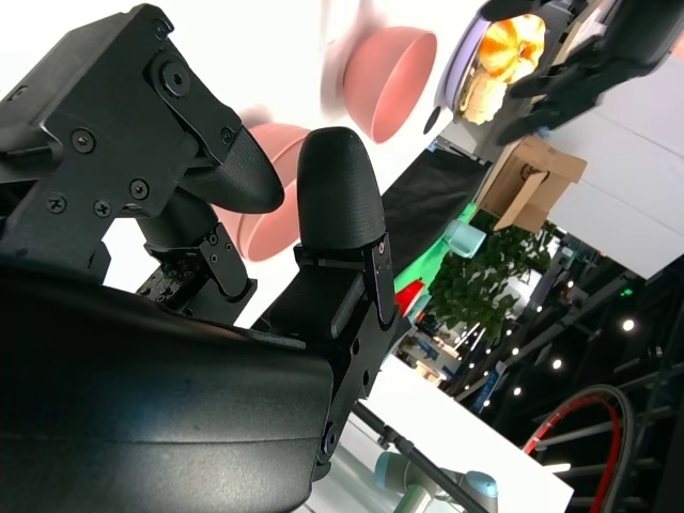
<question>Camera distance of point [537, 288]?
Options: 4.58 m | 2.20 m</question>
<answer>4.58 m</answer>
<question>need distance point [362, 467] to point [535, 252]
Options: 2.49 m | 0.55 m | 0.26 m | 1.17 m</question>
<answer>2.49 m</answer>
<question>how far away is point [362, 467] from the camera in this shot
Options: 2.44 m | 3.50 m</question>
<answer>2.44 m</answer>
